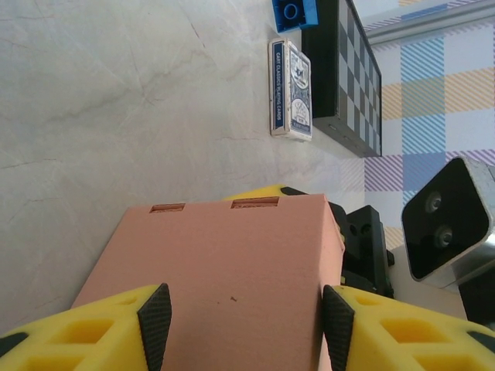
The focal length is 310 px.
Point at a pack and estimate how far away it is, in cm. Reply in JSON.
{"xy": [291, 89], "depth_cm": 28.7}
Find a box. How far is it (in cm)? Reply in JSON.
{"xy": [224, 270], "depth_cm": 10.5}
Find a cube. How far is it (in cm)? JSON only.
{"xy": [294, 13], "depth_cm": 29.8}
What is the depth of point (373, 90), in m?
0.57
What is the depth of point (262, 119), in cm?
27.9
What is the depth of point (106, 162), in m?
0.14
